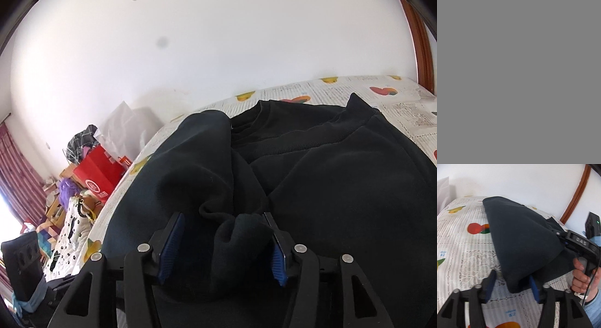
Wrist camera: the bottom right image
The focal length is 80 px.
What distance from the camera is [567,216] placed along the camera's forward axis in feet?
2.392

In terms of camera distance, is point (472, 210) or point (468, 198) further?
point (468, 198)

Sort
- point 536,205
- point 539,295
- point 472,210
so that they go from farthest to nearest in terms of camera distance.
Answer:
1. point 536,205
2. point 472,210
3. point 539,295

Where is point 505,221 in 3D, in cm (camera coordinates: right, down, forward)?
(-2.6, -5.0, 14.8)

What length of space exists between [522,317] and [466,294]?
10.0cm

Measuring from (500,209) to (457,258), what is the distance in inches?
5.74

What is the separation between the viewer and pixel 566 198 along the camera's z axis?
0.609 metres

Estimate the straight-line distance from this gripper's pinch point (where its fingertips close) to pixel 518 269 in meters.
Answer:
0.022

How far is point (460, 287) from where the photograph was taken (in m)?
0.085

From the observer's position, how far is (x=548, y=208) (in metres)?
0.675

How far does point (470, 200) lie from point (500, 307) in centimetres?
48.9

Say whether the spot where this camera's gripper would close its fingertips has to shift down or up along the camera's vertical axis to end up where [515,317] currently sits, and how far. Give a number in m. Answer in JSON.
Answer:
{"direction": "down", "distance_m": 0.071}

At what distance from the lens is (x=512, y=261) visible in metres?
0.114

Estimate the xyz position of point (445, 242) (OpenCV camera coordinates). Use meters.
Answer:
(-0.169, -0.011, 0.121)

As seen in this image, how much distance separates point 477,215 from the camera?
237mm

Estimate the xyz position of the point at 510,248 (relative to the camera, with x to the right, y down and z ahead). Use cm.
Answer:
(-1.3, 0.4, 12.2)

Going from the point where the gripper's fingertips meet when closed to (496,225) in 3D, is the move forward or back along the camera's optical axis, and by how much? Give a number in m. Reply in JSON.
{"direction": "forward", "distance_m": 0.021}

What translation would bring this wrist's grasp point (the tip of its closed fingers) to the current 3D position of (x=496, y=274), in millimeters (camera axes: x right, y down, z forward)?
(-29, 7, 1)

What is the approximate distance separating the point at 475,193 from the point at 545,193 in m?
0.563

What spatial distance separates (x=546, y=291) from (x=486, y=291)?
64 millimetres

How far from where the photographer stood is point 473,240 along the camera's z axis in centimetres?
16.0

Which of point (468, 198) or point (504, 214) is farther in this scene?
point (468, 198)

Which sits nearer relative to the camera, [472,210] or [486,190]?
[472,210]

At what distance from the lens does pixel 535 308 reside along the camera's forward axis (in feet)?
0.355

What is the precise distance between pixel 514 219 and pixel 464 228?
144mm

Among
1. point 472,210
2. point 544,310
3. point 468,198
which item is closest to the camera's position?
point 544,310

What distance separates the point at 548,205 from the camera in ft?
2.100
